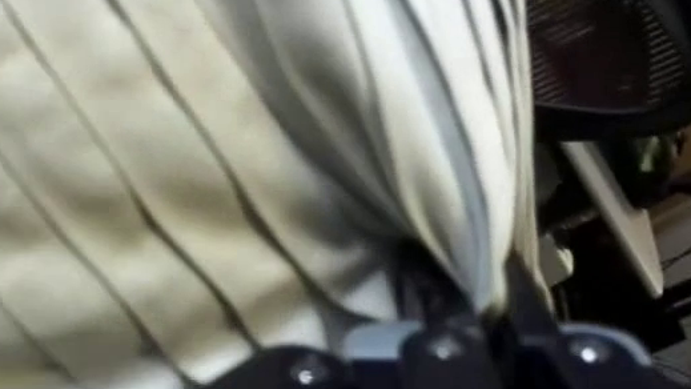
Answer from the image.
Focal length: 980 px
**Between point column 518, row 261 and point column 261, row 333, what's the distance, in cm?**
Looks like 4.3cm.

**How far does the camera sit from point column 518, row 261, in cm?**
16.2cm, roughly.

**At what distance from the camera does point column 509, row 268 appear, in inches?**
About 6.2in from the camera.

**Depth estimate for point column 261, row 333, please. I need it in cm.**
Somewhere near 15.7cm.

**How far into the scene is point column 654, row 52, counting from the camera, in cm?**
It's roughly 128.2cm from the lens.

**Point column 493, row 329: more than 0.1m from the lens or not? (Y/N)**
Y.

